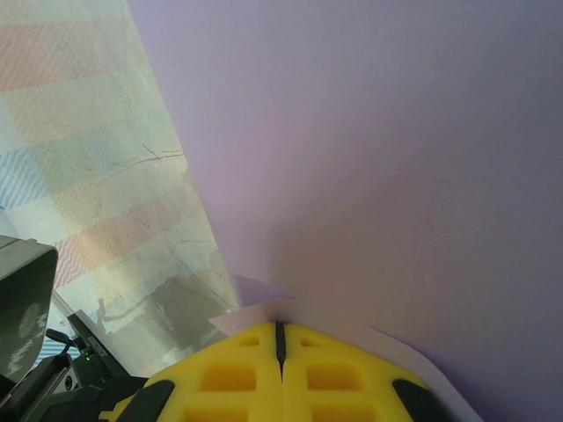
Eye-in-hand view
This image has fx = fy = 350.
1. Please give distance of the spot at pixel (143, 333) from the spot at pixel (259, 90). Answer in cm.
Somewhere around 20.1 centimetres.
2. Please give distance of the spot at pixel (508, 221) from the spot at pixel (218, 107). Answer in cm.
Somewhere around 5.6 centimetres.
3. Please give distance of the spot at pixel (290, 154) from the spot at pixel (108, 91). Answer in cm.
Somewhere around 7.2 centimetres.
